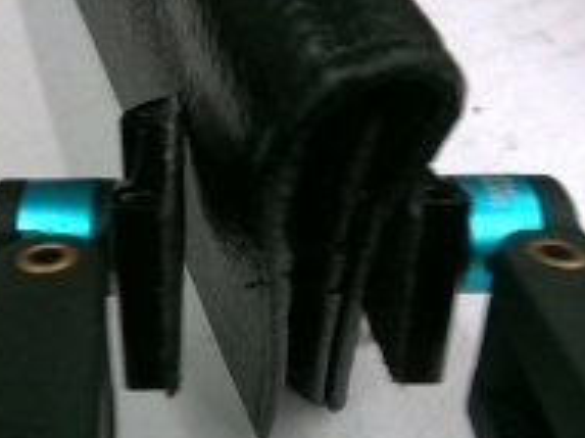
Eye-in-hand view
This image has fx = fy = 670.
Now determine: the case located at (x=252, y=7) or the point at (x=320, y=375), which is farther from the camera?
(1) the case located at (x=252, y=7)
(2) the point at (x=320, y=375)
(2)
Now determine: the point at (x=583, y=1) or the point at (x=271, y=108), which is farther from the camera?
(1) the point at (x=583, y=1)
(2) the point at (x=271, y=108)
(1)
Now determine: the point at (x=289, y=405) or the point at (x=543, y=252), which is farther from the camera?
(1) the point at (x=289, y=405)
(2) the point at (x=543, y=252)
(1)
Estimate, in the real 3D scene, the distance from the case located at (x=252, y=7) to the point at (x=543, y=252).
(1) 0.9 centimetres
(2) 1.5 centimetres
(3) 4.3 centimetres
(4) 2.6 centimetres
(3)
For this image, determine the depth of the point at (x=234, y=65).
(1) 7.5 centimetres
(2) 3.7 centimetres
(1)
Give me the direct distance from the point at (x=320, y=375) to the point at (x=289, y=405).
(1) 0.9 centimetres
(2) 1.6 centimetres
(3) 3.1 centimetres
(3)
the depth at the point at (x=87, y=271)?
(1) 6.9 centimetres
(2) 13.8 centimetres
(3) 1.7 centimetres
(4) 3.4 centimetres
(1)
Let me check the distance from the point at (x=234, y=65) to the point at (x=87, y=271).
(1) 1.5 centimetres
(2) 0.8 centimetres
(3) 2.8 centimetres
(3)
